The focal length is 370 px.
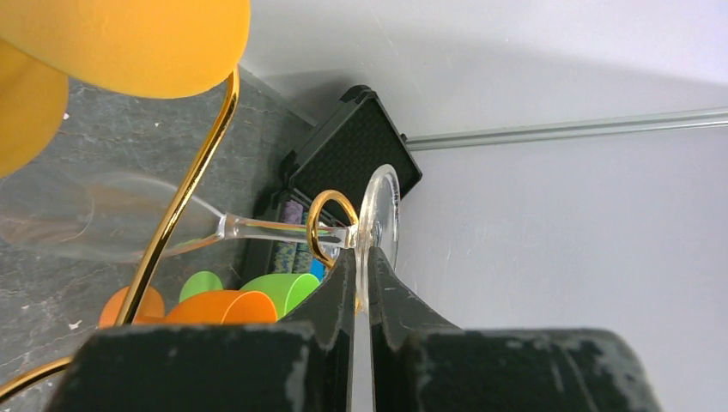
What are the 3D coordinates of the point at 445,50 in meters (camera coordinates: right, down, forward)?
(0.112, -0.234, 0.550)

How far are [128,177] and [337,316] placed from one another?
41.9 centimetres

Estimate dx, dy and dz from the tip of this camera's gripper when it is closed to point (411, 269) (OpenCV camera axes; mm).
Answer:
(102, 132, 744)

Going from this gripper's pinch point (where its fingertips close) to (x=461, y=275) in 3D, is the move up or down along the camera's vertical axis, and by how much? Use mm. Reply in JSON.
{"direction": "down", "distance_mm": 138}

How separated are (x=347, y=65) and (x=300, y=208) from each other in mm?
244

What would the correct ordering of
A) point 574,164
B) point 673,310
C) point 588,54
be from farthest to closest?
point 574,164
point 673,310
point 588,54

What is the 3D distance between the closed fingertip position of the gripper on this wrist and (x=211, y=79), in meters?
0.09

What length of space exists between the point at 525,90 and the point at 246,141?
0.49 m

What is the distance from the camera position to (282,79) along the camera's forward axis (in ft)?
2.12

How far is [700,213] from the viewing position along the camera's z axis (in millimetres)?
696

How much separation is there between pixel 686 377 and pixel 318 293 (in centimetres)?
86.3

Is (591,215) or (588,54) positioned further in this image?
(591,215)

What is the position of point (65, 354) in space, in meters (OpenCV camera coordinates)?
(-0.288, 0.140, 0.348)

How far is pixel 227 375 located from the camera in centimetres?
3.1

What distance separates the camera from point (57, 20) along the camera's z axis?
0.213 feet

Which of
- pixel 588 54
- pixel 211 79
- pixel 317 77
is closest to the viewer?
pixel 211 79

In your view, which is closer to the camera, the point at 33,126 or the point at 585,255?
the point at 33,126

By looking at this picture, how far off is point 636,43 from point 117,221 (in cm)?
69.7

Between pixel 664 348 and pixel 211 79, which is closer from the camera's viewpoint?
pixel 211 79

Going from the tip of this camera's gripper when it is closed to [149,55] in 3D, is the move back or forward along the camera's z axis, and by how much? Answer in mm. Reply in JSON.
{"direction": "back", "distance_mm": 72}

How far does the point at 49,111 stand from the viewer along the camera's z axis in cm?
13.0

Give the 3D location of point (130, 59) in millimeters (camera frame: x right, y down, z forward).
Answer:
(-48, -30, 74)

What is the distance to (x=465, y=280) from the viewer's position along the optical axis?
841mm

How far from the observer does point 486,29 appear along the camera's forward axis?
1.636 ft

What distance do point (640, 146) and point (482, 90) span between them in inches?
14.49

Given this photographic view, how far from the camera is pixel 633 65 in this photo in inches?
22.32

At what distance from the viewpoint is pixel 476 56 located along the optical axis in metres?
0.56
